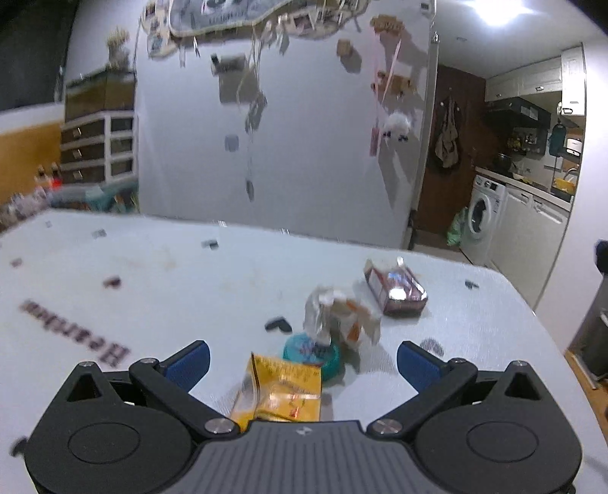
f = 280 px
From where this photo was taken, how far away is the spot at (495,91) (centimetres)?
194

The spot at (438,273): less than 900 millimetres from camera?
yes

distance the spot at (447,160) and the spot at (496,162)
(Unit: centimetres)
57

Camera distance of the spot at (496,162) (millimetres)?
2197

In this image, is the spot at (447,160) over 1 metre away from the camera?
yes

